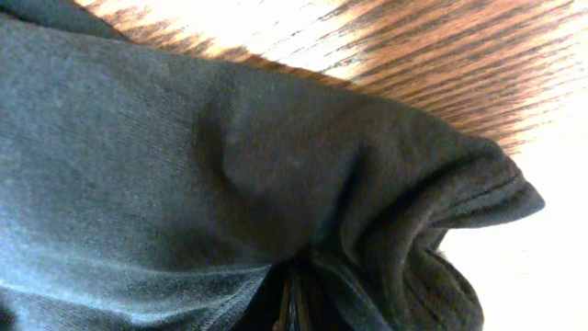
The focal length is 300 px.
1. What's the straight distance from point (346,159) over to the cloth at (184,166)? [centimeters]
4.3 cm.
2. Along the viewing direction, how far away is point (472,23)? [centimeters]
6.3 cm.
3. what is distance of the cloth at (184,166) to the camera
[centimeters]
7.8 cm.
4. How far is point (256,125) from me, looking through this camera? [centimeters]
7.7 cm.
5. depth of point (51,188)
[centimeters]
8.1 cm.
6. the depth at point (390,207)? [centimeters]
8.2 cm.
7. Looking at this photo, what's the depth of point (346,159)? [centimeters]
7.9 cm.
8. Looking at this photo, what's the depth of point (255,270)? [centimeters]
9.4 cm.
